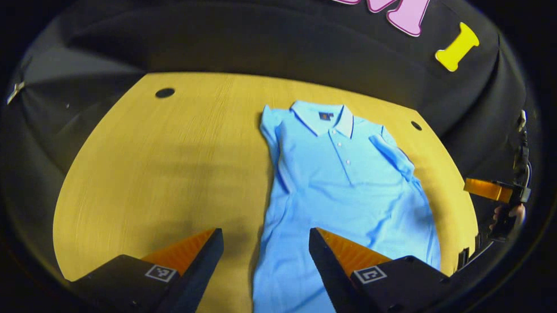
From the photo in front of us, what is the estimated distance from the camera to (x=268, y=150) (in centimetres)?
32.1

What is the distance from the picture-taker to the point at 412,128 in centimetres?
53.6

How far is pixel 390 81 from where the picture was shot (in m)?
0.499

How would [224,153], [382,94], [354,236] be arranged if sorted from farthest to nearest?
[382,94], [224,153], [354,236]

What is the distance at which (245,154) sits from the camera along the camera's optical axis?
305 mm

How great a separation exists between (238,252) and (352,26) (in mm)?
568

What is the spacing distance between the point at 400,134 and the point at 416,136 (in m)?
0.113

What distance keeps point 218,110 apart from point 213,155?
14.6cm

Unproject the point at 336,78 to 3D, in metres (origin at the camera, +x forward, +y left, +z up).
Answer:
(0.511, -0.185, 0.278)

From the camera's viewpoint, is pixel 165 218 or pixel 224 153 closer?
pixel 165 218

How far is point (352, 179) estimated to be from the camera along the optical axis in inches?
12.18

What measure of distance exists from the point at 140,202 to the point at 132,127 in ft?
0.690

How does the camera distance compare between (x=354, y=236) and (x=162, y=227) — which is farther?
(x=354, y=236)

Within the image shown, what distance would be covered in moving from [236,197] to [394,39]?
593mm

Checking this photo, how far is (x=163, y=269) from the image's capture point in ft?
0.203

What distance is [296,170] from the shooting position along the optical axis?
268 mm

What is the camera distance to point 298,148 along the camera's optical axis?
33.6 centimetres

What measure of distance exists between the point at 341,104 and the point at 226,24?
15.38 inches

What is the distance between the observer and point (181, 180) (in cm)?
24.4

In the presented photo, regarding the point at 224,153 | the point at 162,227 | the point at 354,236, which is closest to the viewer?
the point at 162,227

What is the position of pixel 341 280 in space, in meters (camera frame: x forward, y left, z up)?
(0.074, -0.035, -0.078)

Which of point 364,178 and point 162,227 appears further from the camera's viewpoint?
point 364,178

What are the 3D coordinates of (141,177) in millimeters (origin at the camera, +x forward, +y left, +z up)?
(230, 215, -40)
